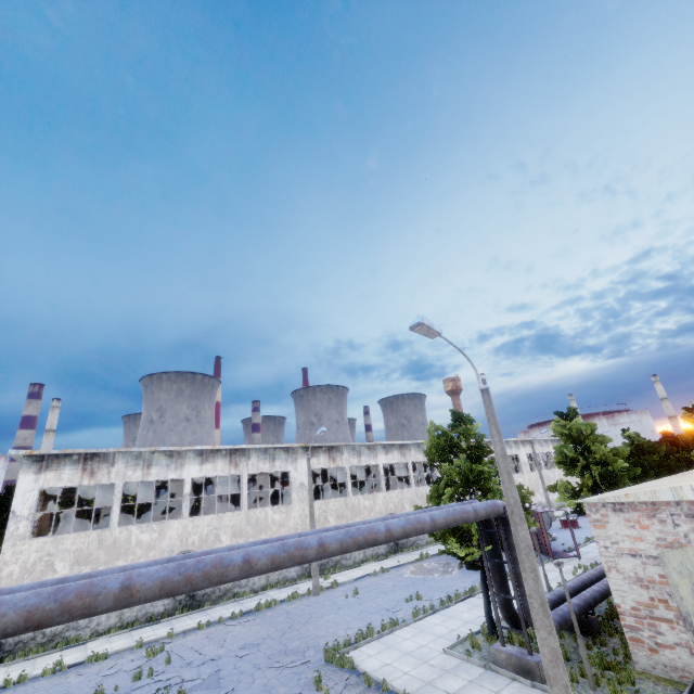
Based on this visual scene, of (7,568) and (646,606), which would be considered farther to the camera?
(7,568)

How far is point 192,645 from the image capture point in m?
16.8

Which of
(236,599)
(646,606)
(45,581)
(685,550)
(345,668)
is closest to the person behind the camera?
(45,581)

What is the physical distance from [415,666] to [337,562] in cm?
1716

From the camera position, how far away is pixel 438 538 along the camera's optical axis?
1550 cm

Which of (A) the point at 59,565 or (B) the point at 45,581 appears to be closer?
(B) the point at 45,581

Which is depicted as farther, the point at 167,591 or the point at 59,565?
the point at 59,565

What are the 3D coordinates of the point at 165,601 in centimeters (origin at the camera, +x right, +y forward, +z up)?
(-1121, 2142, -1570)

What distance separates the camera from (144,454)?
23484 millimetres

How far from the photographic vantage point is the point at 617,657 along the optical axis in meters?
12.0

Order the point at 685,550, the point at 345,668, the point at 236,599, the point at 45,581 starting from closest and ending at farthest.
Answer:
the point at 45,581
the point at 685,550
the point at 345,668
the point at 236,599

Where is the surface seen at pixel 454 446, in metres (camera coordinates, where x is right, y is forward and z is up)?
(5.29, 17.02, -4.87)

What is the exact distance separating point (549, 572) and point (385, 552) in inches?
549

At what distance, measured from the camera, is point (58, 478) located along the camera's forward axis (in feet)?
67.5

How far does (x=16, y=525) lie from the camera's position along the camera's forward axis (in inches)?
746

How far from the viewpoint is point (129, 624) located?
65.9 feet

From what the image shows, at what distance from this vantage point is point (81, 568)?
65.0ft

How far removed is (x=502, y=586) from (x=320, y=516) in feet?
61.4

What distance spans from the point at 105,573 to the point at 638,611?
1562 centimetres

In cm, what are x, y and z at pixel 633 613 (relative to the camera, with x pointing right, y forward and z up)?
(949, 1148, -880)

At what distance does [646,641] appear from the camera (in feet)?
36.5

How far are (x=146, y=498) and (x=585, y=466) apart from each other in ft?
136

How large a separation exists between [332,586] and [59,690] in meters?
14.5
